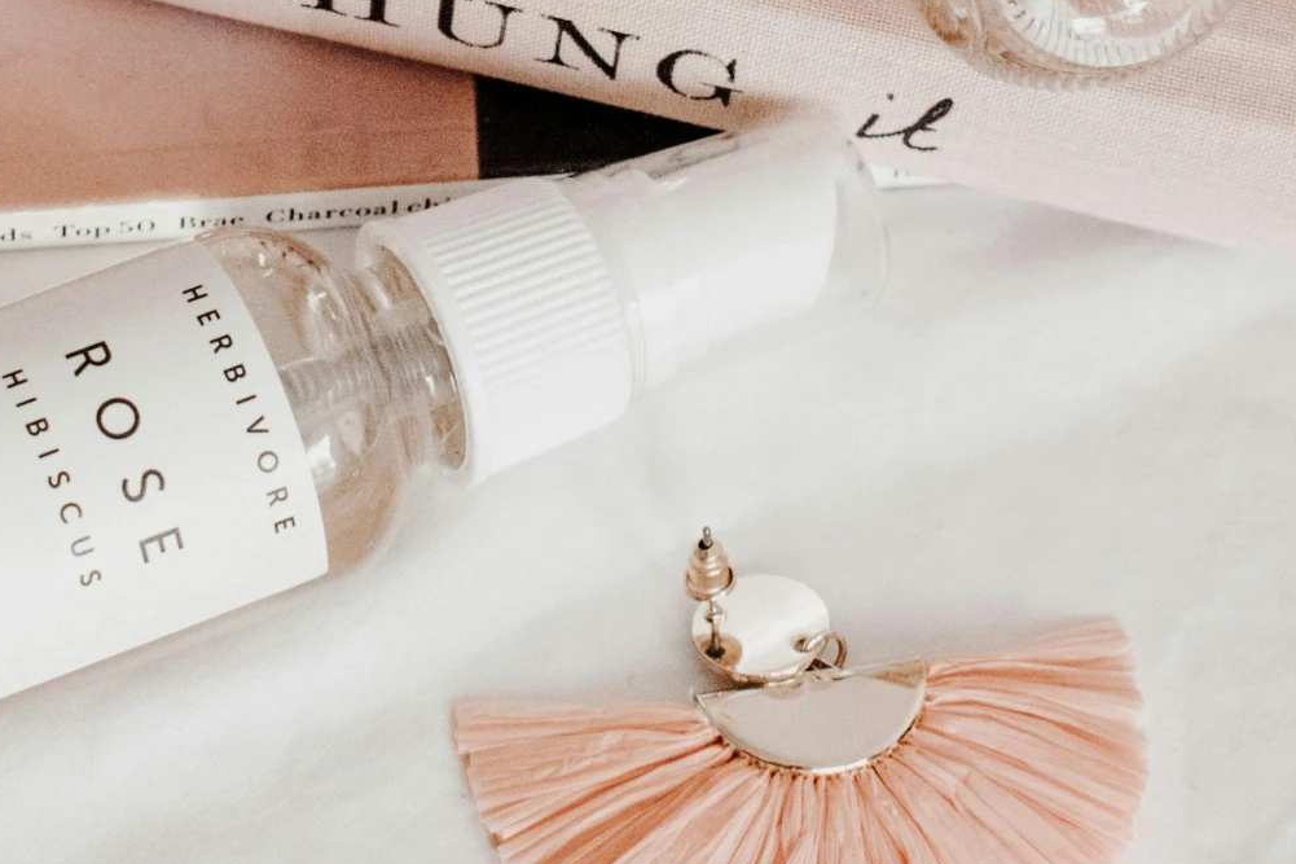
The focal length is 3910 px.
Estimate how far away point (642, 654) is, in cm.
41.8
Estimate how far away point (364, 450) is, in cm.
40.7
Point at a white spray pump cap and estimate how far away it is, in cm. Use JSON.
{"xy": [627, 272], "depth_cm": 39.8}
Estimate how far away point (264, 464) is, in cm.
39.0
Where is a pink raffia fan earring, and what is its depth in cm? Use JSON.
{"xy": [822, 810], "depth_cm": 40.5}
